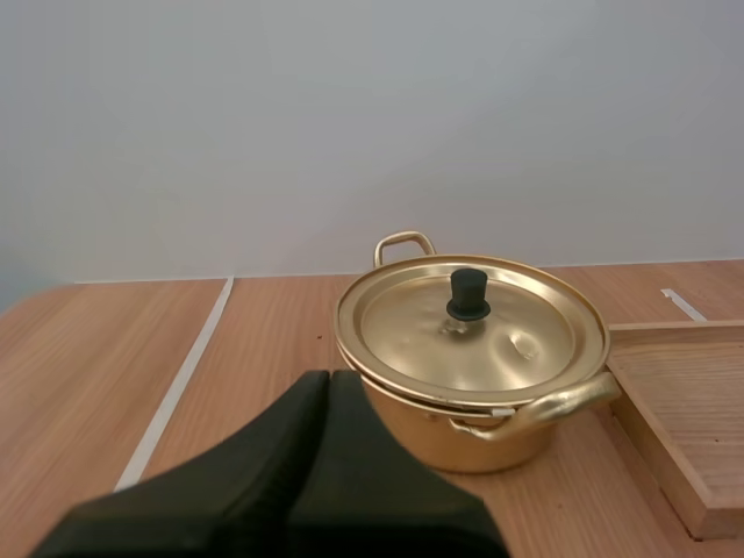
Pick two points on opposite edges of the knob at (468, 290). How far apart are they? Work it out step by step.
True size ~ 3.2 cm
Endpoints: (468, 269), (468, 321)
Size in pixels = 321 - 269 = 52 px
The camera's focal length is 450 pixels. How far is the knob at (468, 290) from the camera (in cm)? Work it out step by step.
Depth = focal length * true size / size in pixels = 450 * 3.2 / 52 = 27.7 cm
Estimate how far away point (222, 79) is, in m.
0.404
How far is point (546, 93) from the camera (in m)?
0.416
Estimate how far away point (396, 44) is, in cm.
39.4
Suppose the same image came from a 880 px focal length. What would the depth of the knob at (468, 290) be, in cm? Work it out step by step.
Depth = focal length * true size / size in pixels = 880 * 3.2 / 52 = 54.2 cm
